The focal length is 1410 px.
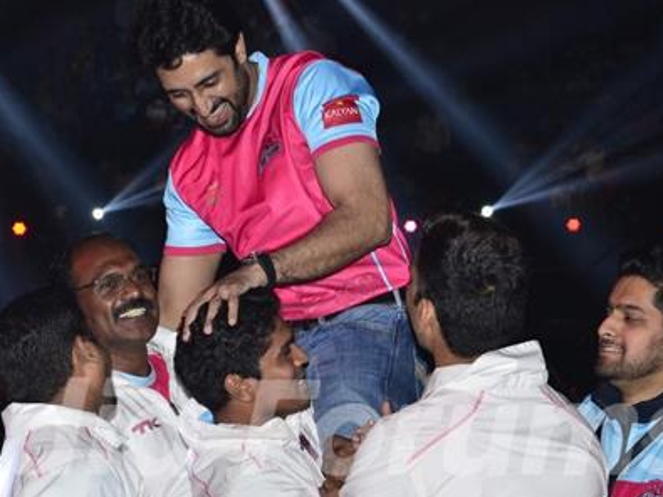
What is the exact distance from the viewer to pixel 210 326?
339cm

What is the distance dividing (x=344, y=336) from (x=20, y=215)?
8381 millimetres

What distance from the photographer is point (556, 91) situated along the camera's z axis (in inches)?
522

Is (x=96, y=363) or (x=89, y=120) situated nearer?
(x=96, y=363)

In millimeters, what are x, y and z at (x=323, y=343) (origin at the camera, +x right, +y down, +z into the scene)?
(-24, 265, 3938)

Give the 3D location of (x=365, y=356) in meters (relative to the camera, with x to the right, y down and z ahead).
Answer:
(0.09, 0.30, 3.86)

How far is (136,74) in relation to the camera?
41.6 feet

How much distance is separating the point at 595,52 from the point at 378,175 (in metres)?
10.2

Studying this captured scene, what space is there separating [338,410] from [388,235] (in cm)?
50

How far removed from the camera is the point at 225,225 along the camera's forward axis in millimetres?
4192

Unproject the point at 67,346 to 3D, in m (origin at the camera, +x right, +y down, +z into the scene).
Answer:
(-0.69, 0.26, 3.65)

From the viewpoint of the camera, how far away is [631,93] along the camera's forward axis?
43.0 ft

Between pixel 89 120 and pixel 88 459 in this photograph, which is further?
pixel 89 120

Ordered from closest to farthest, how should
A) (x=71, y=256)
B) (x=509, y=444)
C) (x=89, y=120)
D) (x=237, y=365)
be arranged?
(x=509, y=444) → (x=237, y=365) → (x=71, y=256) → (x=89, y=120)

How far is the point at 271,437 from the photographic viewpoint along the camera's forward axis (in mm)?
3707

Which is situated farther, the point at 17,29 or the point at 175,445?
the point at 17,29

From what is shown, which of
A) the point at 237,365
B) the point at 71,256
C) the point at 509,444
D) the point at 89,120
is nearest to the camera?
the point at 509,444

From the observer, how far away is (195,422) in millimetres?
3850

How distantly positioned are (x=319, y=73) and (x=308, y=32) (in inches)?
371

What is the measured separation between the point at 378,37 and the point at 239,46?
994cm

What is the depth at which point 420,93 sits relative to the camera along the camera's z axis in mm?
13286

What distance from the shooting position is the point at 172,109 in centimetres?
1245

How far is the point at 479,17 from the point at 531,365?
1129cm
